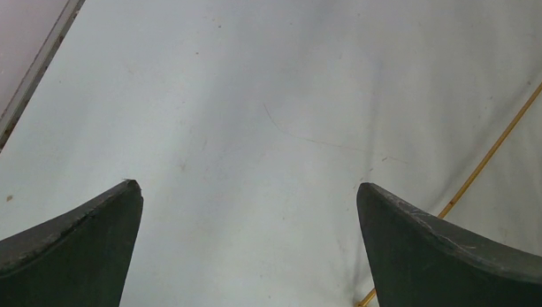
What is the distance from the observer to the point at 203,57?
410mm

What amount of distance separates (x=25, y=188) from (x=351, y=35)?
0.379m

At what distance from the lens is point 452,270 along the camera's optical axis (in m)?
0.082

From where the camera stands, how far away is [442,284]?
86mm

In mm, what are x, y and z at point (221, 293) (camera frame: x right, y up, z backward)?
(-44, -124, -339)

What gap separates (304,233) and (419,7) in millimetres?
315

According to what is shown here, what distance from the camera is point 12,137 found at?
356mm

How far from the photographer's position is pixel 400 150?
40.6 centimetres

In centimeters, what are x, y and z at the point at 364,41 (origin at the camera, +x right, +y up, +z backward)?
(10.9, 13.1, -44.5)

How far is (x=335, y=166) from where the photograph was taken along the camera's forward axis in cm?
39.1

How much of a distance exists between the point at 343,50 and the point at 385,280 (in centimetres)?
35.5

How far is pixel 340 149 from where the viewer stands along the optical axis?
39.8cm

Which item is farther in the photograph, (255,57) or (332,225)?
(255,57)

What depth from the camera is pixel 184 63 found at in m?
0.405

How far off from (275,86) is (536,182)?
11.67 inches

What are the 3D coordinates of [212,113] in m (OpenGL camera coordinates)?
(-0.061, 0.041, -0.391)

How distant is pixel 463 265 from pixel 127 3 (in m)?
0.442

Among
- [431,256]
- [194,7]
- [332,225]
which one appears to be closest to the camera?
[431,256]

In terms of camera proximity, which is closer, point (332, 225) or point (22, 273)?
point (22, 273)

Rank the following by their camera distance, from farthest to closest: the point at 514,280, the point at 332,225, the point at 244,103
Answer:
the point at 244,103 → the point at 332,225 → the point at 514,280

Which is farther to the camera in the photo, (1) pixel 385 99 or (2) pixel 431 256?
(1) pixel 385 99

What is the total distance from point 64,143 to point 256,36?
23.2cm

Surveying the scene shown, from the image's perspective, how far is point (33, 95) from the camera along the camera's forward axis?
388 mm
